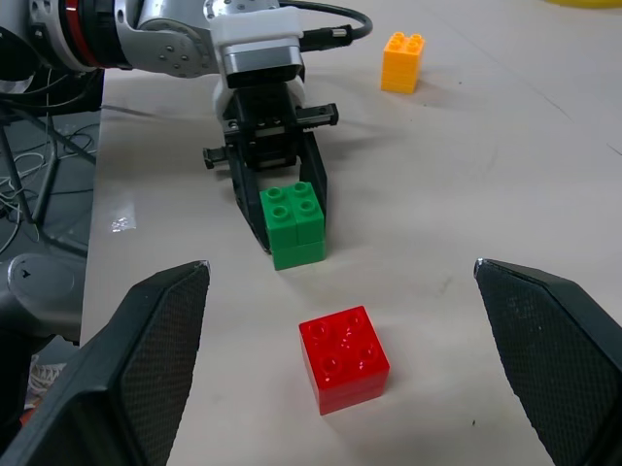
quick check: the spot at (245, 26) or the spot at (20, 246) closer to cam? Tell me briefly.
The spot at (245, 26), by the look of it.
The spot at (96, 37) is how far from the camera? Tell me briefly.
Its depth is about 0.263 m.
What's the camera depth reading for the spot at (143, 215)? Tell me briefly.
About 0.272 m from the camera.
If I drew a straight line from the spot at (20, 246) to the spot at (426, 111), how long would it be? Tell me briefly.
Around 1.179 m.
Compare the depth of the spot at (569, 380) and the spot at (426, 111); which is closer to the camera? Tell me briefly.
It looks like the spot at (569, 380) is nearer.
How far does the camera sit from the spot at (456, 436)? Tell me briefly.
Around 0.168 m.
